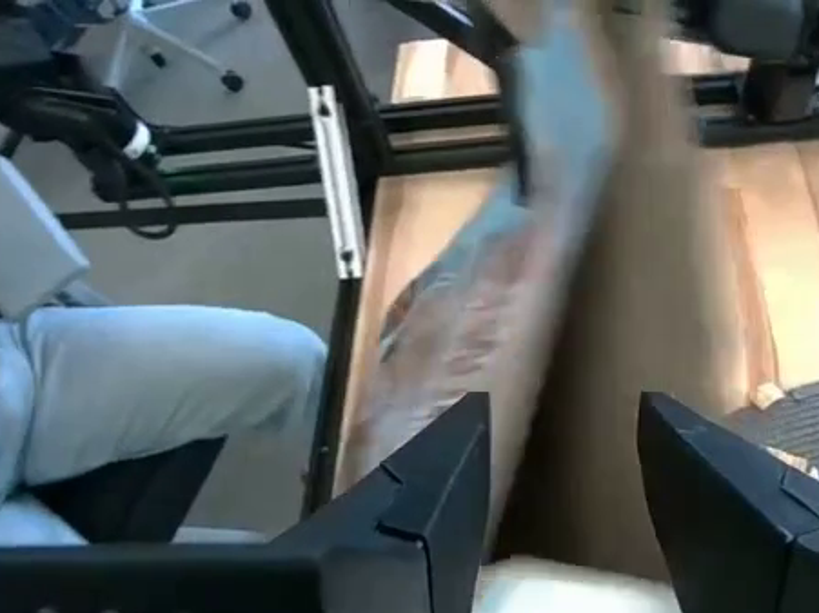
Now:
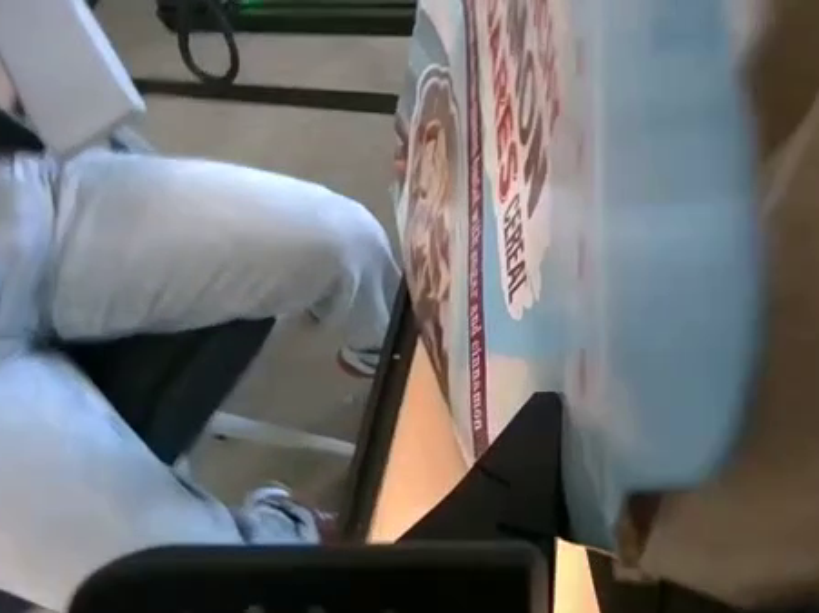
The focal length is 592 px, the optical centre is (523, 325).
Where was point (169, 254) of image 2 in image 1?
[133, 395]
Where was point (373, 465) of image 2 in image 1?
hidden
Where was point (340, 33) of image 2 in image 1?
[259, 195]
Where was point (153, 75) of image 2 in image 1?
[75, 211]
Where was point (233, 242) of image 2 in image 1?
[189, 374]
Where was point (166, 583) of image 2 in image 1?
on the gripper
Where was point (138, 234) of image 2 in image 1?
[103, 383]
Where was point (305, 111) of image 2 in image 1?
[236, 226]
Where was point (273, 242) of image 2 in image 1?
[225, 368]
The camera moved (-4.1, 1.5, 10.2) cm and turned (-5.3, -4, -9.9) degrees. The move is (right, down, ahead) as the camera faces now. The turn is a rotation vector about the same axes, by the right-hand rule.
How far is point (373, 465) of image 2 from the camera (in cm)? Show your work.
Same point in image 1: hidden, so can't triangulate
Depth by eye ≈ 32.0 cm
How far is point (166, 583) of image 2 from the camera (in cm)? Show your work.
Same point in image 1: it moves with the camera, so can't triangulate
Depth by eye ≈ 3.4 cm
